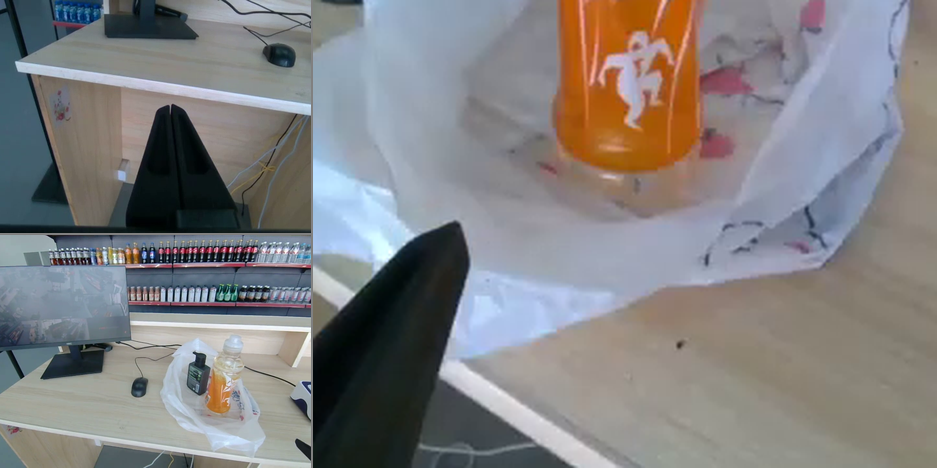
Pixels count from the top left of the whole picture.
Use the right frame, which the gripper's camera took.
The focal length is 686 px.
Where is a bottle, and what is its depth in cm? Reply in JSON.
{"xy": [629, 19], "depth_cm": 25.6}
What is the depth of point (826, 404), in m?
0.276
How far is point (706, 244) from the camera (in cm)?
26.4
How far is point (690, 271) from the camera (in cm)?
26.4
